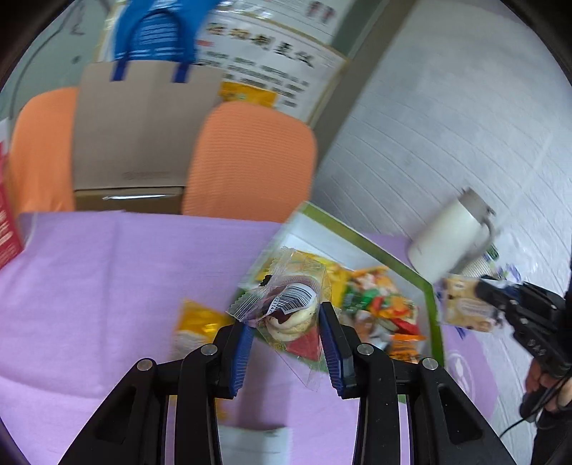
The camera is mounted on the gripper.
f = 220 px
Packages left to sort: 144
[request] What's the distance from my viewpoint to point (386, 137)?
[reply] about 27.1 inches
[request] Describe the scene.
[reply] A black gripper with blue fingertips holds a clear plastic package above a table with a purple cloth. Behind it are a box of packaged snacks, a pitcher, orange chairs and a large paper bag. Another gripper reaches in from the right with a package of its own.
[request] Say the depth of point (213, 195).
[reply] about 21.0 inches
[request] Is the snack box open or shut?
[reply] The snack box is open at the top.
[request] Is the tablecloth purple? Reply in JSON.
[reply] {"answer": "yes"}
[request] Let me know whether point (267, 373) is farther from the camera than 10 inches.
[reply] no
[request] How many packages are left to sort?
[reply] 144 packages
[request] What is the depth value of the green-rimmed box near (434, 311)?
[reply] about 11.6 inches
